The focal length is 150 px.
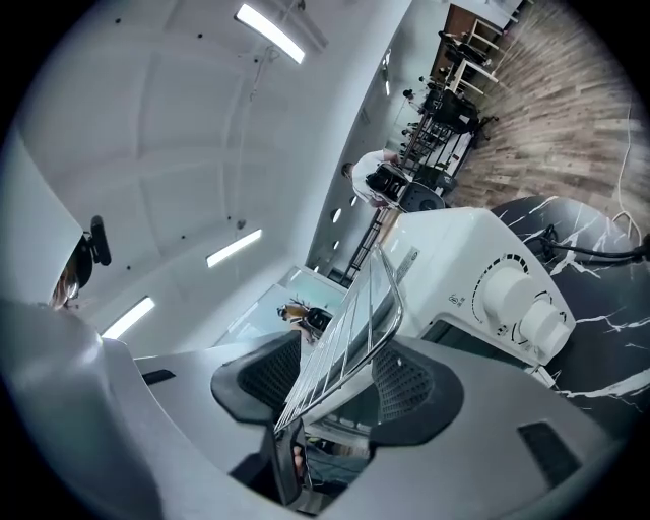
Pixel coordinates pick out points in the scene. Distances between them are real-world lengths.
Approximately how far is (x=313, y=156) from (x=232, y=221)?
2.254 m

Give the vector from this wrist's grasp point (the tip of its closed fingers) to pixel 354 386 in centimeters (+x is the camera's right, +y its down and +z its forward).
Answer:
(3.0, 7.0, 1.6)

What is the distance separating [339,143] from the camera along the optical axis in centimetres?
249.6

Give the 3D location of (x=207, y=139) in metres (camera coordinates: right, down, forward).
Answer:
(-1.930, -1.865, 1.637)

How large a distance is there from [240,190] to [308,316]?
9.064ft

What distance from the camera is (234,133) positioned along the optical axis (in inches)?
76.91

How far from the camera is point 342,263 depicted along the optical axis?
466.6 cm

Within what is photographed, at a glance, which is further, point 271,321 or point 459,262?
point 271,321

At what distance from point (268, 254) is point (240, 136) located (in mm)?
2831

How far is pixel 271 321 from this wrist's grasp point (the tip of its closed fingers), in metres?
3.243

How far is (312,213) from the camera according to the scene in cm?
350.8

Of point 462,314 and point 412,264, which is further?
point 412,264

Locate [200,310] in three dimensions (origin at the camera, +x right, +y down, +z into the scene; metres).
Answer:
(-2.702, 1.060, 2.520)

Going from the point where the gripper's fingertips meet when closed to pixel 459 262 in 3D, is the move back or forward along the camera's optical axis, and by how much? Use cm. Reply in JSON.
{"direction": "back", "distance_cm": 3.2}

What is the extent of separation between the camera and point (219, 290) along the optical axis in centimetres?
293.9

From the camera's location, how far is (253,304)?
3.039 metres

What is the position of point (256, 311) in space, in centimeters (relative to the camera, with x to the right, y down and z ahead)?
(-156.0, 108.9, 292.0)

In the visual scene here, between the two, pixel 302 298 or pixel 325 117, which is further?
pixel 302 298

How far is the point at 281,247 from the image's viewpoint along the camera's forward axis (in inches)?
169.46

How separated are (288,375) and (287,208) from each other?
12.791 feet

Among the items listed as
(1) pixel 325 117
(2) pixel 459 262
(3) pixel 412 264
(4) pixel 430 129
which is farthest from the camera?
(4) pixel 430 129

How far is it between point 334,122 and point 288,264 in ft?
11.836

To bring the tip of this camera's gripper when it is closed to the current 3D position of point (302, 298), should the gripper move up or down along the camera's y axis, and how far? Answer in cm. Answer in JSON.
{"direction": "down", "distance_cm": 87.5}

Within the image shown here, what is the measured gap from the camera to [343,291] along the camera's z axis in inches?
160.37

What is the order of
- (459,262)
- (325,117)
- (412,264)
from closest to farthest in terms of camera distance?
(459,262) < (412,264) < (325,117)

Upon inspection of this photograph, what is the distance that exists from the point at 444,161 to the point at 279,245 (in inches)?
174.97

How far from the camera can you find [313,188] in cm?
315.8
